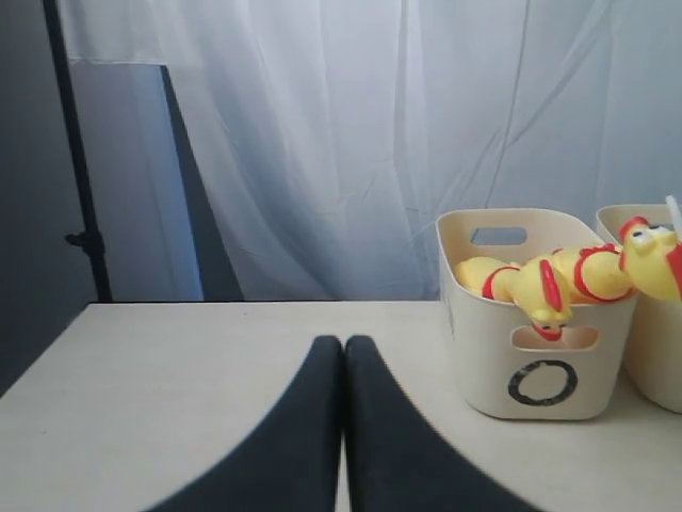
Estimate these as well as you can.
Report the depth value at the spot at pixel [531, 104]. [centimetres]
The depth of the spot at pixel [531, 104] is 78.6 centimetres.
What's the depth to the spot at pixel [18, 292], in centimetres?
The range from the camera to the spot at pixel [18, 292] is 126.4 centimetres.
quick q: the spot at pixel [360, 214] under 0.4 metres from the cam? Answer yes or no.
no
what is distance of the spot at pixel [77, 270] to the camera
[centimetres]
The spot at pixel [77, 270] is at a depth of 120.8 centimetres.
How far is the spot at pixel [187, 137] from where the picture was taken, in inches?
In this image, the depth of the spot at pixel [187, 137] is roughly 38.2 inches.
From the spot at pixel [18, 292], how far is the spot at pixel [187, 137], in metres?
A straight line from the spot at pixel [18, 292] to the spot at pixel [187, 137] would be 0.651 metres long.
